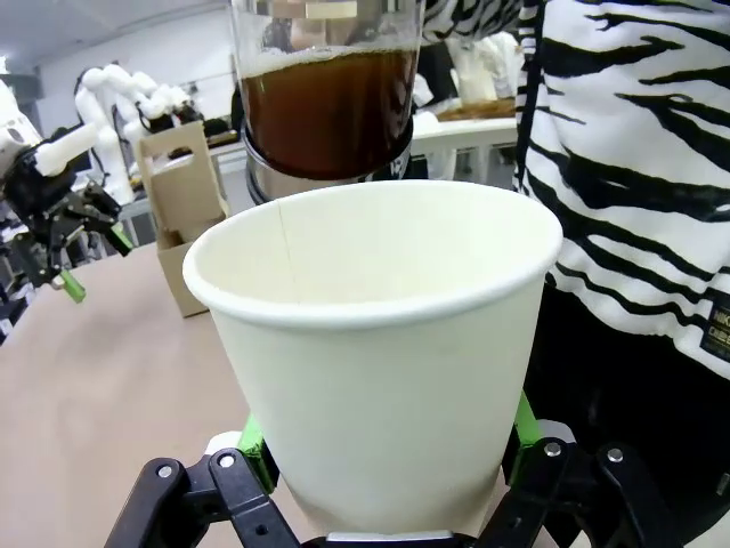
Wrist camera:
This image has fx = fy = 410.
d_depth(point (153,332), point (104,388)) (inches) ... 3.6
point (45,61) → point (503,48) length (inches) ... 242.2
Euclidean distance point (37,477) to point (153,332) (inches) ... 9.5
distant one of point (45,61), point (37,477) ... point (45,61)
